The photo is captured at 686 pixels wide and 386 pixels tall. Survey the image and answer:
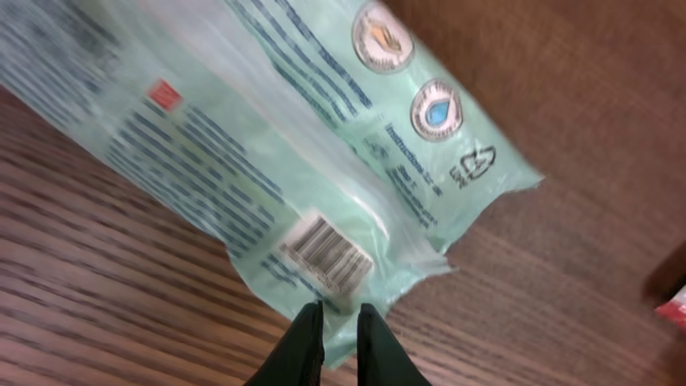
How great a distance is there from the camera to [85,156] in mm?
100

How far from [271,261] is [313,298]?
0.018 m

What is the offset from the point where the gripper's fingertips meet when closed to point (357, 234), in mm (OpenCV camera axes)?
(6, -22, 11)

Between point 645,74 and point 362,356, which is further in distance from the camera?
point 645,74

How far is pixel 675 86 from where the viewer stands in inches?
4.20

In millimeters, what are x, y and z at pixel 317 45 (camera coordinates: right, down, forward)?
(-6, -39, 92)

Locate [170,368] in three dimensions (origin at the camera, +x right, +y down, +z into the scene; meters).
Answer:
(-0.058, 0.061, 0.118)

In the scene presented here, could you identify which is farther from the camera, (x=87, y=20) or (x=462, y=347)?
(x=462, y=347)

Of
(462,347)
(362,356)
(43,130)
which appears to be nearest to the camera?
(362,356)

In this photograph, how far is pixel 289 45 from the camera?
0.093 metres

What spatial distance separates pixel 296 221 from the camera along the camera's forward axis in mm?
104

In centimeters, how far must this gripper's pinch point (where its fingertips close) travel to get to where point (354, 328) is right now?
1.9

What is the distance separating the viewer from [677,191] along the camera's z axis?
0.377 ft

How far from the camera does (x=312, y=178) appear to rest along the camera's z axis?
10.2cm

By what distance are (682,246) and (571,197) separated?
4.7cm

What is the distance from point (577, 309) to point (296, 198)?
10.8 centimetres

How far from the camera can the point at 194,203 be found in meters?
0.104

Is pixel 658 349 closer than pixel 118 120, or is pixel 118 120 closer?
pixel 118 120

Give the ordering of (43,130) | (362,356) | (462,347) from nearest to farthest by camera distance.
1. (362,356)
2. (43,130)
3. (462,347)

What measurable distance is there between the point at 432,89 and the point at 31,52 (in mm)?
107

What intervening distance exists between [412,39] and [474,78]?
0.077 ft

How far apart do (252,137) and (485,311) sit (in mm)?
97

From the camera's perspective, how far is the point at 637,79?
105 mm

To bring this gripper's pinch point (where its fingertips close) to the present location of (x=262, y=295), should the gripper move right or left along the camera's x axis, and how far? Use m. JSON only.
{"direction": "left", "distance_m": 0.025}

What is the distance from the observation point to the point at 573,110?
0.106m

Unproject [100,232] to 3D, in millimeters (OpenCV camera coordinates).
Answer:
(-74, 12, 106)

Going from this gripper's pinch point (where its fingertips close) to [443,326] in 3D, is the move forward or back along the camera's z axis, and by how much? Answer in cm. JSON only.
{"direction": "forward", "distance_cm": 2.7}
